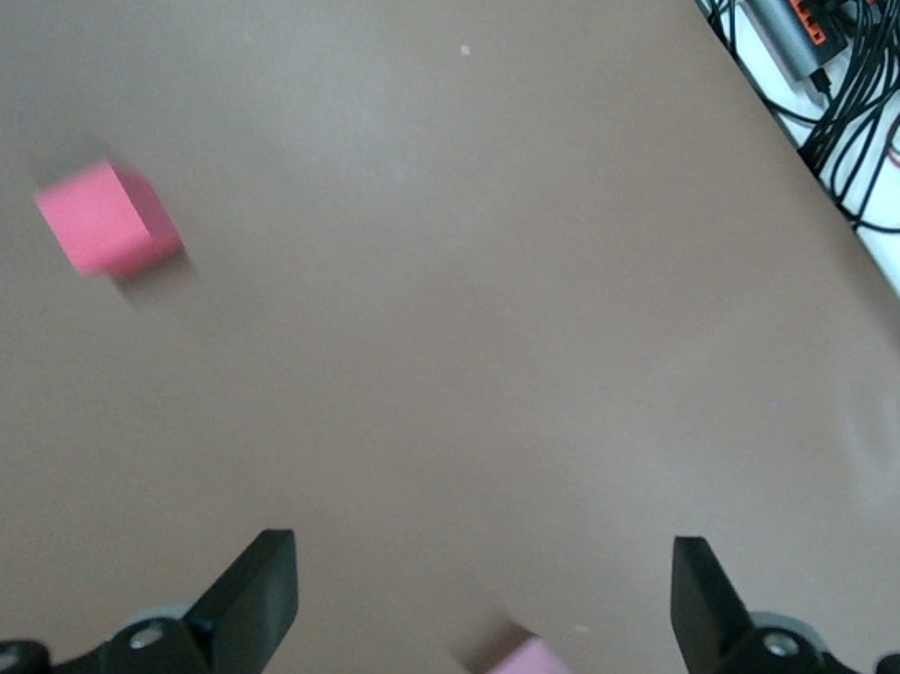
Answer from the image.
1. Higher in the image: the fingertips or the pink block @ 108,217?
The pink block @ 108,217
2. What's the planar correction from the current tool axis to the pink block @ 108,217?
Left: 298 mm, up: 116 mm
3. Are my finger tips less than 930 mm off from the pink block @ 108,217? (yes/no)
Yes
